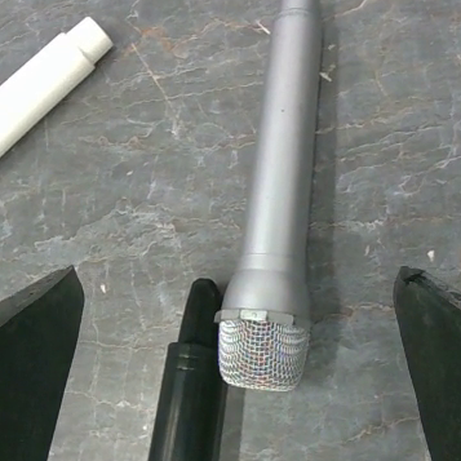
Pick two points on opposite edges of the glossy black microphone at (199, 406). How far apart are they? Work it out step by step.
True span ≈ 3.3 cm
Endpoints: (159, 399), (224, 411)
Span in the image = √((224 - 159)² + (411 - 399)²) = 66 px
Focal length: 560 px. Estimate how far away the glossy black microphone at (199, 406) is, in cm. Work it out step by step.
Distance from the camera = focal length × true span / span in the image = 560 × 3.3 / 66 = 28.0 cm
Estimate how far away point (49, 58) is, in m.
0.367
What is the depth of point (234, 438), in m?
0.292
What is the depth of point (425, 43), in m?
0.329
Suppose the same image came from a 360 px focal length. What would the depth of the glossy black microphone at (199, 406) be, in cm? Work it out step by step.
Distance from the camera = focal length × true span / span in the image = 360 × 3.3 / 66 = 18.0 cm
